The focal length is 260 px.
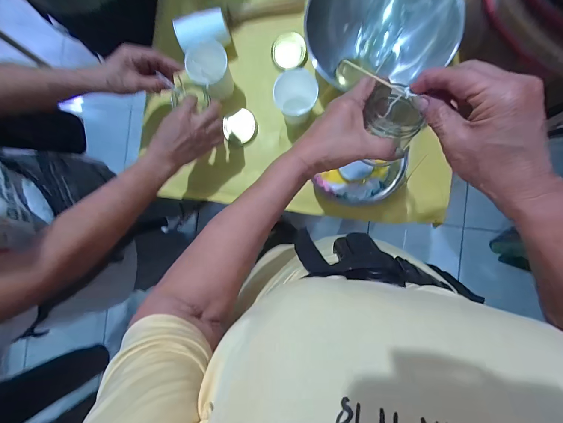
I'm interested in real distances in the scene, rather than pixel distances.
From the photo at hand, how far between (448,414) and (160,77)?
0.520 m

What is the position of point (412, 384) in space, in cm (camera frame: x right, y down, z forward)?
(7.2, 9.5, 14.5)

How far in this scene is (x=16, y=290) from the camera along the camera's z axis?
278 mm

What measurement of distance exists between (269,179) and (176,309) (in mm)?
163

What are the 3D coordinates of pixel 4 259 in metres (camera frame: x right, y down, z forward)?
(-0.331, 0.057, 0.315)

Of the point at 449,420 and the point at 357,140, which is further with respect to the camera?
the point at 357,140

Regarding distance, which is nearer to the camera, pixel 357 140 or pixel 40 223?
pixel 357 140

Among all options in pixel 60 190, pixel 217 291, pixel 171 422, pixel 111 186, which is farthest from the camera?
pixel 60 190

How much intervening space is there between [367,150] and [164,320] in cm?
26.2

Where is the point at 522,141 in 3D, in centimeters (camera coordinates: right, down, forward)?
(18.0, -5.2, 19.7)

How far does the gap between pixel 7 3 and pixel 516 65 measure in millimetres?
1623

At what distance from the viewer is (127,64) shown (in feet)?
1.297

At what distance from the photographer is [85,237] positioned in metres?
0.322

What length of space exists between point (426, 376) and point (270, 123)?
46.8 cm

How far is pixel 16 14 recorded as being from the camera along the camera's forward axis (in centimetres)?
104.9

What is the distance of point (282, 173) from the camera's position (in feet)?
0.977

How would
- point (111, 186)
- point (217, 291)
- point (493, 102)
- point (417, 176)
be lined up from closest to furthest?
1. point (493, 102)
2. point (217, 291)
3. point (111, 186)
4. point (417, 176)

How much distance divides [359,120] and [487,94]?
116 millimetres

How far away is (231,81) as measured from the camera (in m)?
0.505

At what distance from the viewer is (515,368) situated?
6.04 inches

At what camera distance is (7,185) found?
37.0 centimetres

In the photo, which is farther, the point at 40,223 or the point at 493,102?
the point at 40,223

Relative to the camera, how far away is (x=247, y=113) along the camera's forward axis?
0.514 metres
